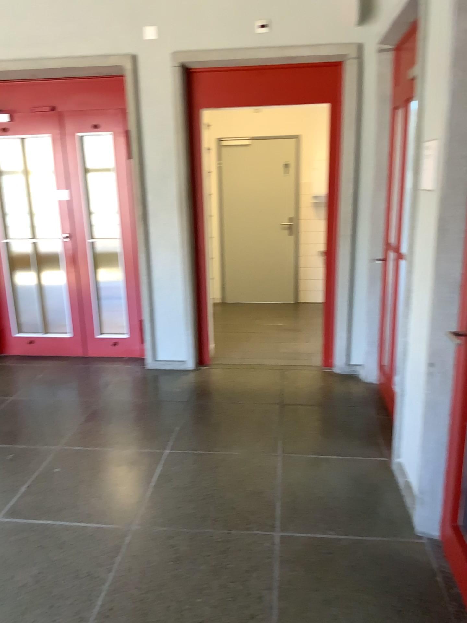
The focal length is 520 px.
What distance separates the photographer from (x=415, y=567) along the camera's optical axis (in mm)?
2105

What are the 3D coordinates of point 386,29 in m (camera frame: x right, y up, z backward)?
(0.91, 1.62, -3.05)

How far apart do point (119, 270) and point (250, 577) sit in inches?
118

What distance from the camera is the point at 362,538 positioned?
229cm

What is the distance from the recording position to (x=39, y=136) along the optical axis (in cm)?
430

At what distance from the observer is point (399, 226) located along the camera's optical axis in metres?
3.10

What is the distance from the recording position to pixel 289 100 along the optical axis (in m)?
3.85

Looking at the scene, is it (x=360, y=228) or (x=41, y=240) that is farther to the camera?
(x=41, y=240)

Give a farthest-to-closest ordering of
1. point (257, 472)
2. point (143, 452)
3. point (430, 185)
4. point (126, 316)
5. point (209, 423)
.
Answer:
point (126, 316) → point (209, 423) → point (143, 452) → point (257, 472) → point (430, 185)

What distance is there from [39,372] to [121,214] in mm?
1511

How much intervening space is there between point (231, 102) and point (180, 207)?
88 centimetres

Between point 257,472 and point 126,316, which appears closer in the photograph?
point 257,472

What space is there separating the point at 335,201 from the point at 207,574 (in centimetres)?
282

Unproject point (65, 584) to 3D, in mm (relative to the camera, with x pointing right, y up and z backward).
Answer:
(-671, -1123, -2076)

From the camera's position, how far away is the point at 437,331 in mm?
2062

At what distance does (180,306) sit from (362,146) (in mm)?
1887

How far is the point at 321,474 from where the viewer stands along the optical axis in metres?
2.79

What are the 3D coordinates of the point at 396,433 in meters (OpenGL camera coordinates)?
(0.88, -0.69, -2.76)

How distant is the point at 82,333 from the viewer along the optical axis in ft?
15.4

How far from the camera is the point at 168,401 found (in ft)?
12.3

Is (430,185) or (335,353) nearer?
(430,185)

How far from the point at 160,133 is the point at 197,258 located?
996 millimetres

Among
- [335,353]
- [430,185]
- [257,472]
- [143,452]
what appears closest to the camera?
[430,185]
